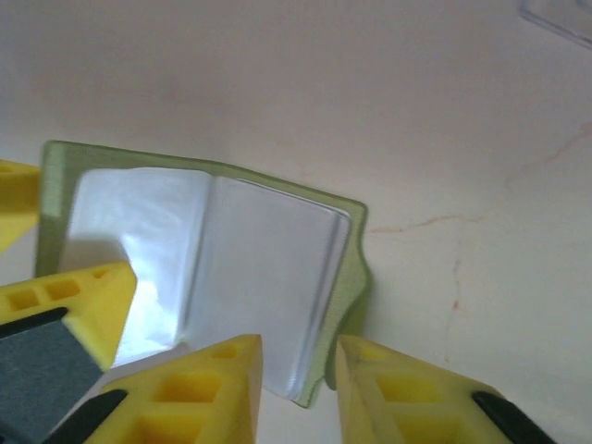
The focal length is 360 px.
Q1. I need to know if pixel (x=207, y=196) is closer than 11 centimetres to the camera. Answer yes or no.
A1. No.

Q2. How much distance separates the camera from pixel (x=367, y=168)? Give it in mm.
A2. 157 millimetres.

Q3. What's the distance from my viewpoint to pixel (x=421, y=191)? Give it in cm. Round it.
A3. 15 centimetres.

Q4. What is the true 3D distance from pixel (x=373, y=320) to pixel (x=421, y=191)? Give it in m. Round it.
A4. 0.06 metres.

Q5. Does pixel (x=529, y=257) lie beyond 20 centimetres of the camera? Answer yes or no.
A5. No.

